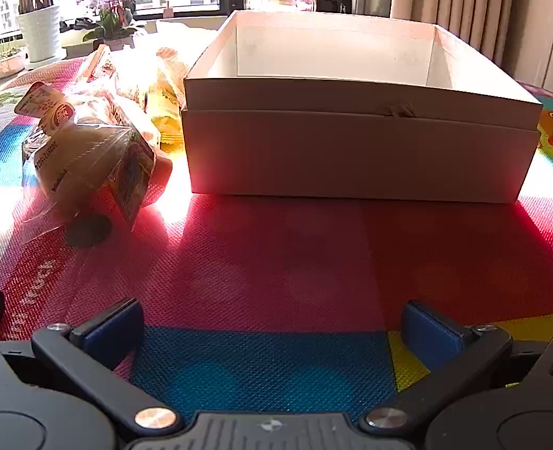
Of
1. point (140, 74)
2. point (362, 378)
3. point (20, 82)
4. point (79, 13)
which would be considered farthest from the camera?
point (79, 13)

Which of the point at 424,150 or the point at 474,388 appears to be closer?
the point at 474,388

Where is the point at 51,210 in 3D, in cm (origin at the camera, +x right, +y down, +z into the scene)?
(-13.0, -0.7, 20.2)

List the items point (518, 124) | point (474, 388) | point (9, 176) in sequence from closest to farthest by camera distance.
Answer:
point (474, 388)
point (518, 124)
point (9, 176)

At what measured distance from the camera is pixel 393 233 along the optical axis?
0.655ft

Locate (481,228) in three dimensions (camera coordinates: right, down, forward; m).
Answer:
(0.117, 0.003, 0.205)

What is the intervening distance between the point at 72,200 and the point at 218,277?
0.089 m

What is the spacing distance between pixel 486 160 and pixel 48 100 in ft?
0.853

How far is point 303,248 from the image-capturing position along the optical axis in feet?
0.623

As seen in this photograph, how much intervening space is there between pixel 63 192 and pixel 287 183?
12.2cm

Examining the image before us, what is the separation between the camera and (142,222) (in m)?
0.202

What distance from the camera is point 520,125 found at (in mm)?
192

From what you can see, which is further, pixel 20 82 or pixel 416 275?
pixel 20 82

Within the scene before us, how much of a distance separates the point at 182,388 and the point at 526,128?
0.731 feet

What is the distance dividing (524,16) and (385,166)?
777 mm

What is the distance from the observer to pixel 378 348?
14.7 cm

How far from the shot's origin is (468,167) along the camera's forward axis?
20.8cm

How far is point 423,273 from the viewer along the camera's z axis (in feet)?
0.586

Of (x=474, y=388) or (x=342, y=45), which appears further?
(x=342, y=45)

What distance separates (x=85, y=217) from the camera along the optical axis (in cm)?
20.4

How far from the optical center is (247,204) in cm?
21.6

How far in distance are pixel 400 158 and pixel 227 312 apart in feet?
0.403

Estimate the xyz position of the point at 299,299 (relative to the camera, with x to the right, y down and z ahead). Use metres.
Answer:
(0.010, 0.032, 0.167)
